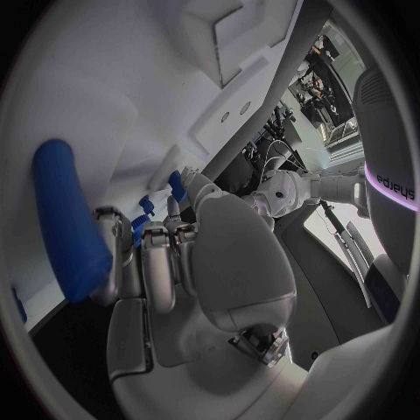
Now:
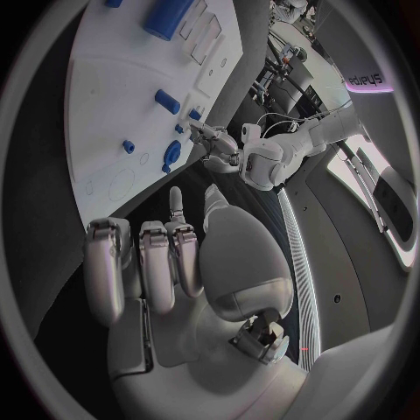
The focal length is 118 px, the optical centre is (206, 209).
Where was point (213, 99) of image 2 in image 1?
[211, 155]
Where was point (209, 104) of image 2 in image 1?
[205, 163]
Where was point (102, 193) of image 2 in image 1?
out of view
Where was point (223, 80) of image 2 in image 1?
[231, 134]
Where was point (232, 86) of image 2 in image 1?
[234, 141]
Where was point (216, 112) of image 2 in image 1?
[208, 169]
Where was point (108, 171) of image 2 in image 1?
out of view
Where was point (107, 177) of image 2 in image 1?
out of view
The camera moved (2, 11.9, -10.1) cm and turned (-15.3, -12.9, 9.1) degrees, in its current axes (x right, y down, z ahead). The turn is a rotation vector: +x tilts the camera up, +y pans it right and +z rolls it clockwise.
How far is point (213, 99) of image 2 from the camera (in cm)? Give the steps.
Same point in image 1: (211, 155)
Lens distortion: too large to triangulate
Depth ≈ 29.8 cm
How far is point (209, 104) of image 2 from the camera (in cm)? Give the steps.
Same point in image 1: (205, 163)
Lens distortion: too large to triangulate
Depth ≈ 30.5 cm
